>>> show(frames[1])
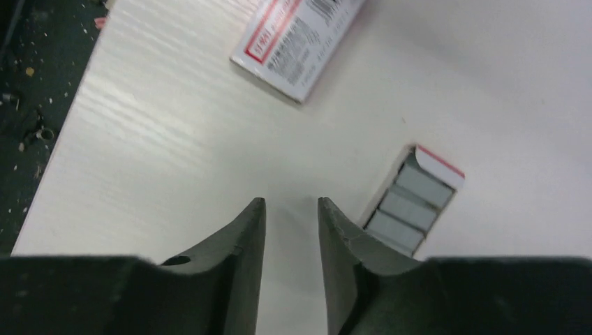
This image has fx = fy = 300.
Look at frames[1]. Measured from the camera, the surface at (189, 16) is 137 mm away.
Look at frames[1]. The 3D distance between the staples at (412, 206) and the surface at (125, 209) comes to 158 mm.
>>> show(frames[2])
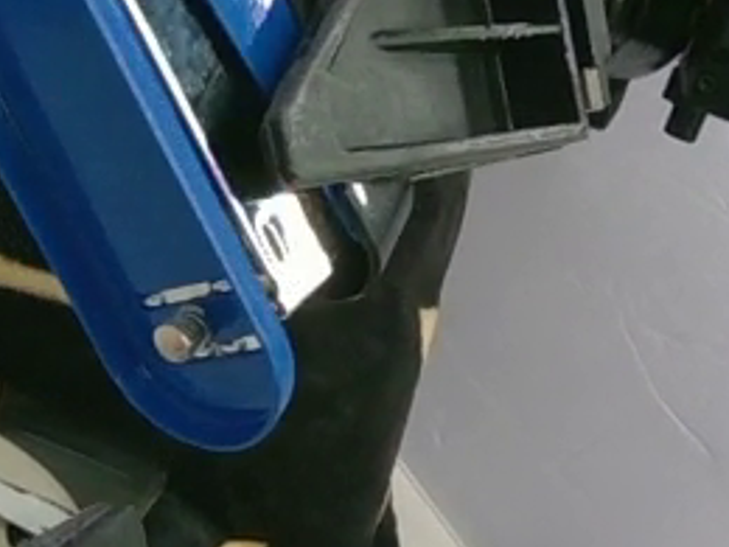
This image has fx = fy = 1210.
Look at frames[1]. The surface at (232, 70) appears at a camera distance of 146 mm.
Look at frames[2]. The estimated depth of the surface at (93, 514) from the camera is 139 mm.
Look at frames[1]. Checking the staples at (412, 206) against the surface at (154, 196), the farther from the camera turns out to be the staples at (412, 206).
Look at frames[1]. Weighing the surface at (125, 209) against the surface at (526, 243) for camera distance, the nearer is the surface at (125, 209).
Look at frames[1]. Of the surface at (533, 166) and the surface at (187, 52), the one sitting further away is the surface at (533, 166).
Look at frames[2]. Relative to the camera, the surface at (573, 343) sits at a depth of 764 mm.
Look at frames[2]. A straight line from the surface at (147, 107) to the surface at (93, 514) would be 72 mm long.
